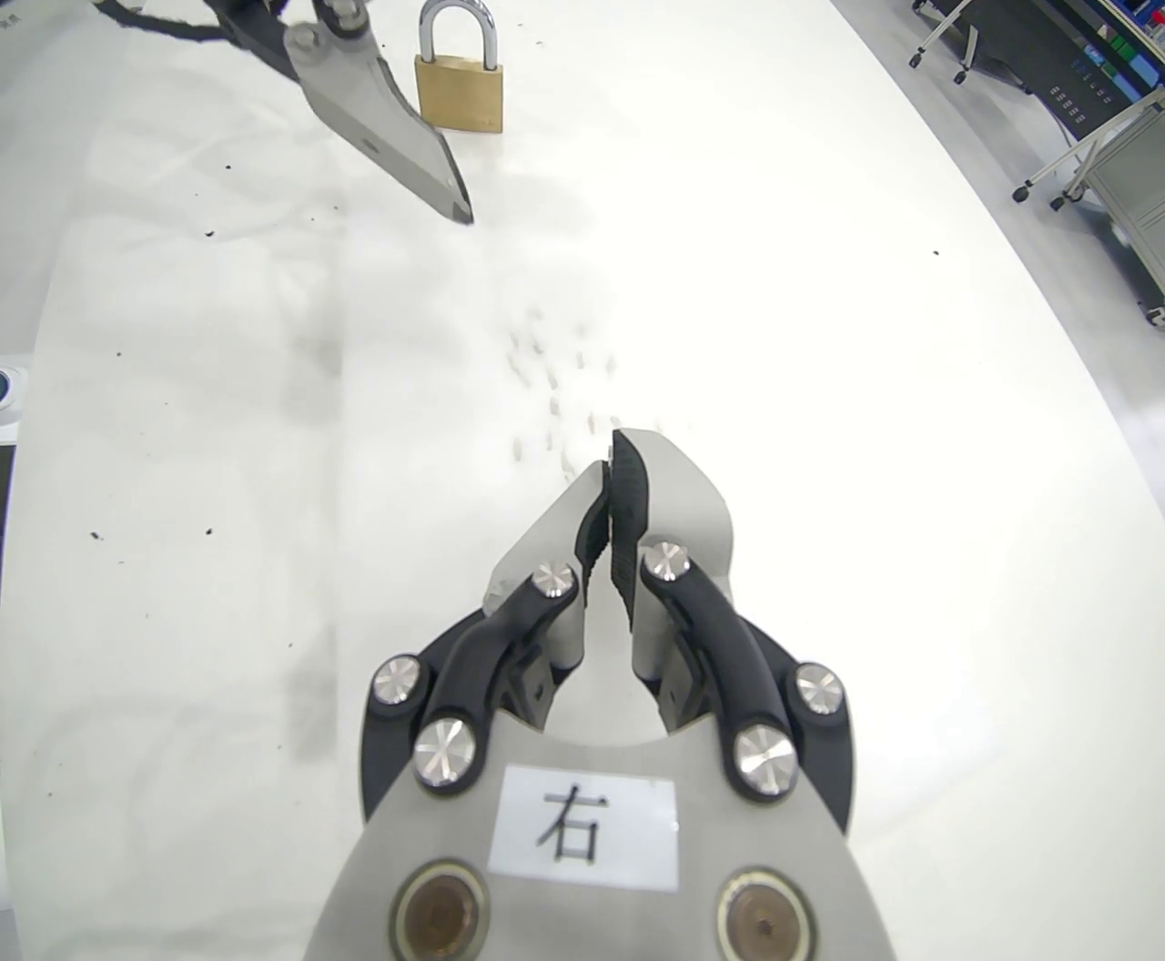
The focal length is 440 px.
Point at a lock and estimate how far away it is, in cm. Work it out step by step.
Pixel: (461, 93)
Edge pixels: (414, 66), (501, 66)
Span in pixels = 501 - 414 = 87 px
Actual span ≈ 4.5 cm
Depth = focal length × actual span / span in pixels = 440 × 4.5 / 87 = 22.8 cm
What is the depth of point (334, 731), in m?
0.13
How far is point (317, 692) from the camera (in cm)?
13.6
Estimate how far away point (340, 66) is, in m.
0.10
